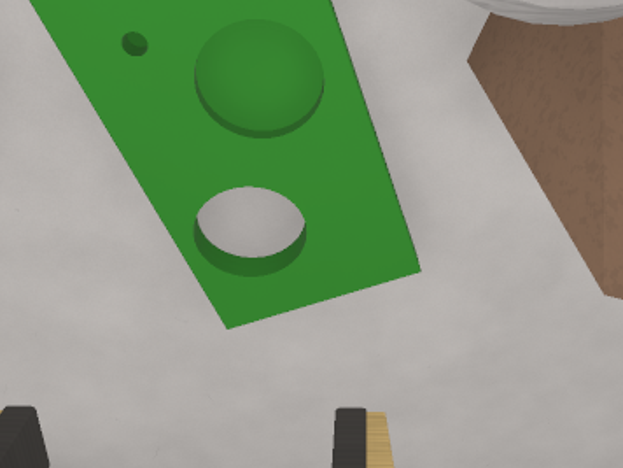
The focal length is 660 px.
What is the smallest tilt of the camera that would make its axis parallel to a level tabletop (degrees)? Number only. 53
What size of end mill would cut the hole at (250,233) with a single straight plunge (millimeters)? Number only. 41
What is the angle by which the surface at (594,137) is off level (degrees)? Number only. 89
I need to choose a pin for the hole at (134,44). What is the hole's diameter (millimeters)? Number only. 8
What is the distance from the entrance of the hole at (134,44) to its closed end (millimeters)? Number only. 8
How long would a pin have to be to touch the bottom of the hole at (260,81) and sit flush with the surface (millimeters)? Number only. 6
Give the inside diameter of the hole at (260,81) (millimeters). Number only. 41
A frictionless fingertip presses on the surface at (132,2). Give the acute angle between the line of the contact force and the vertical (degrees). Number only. 0
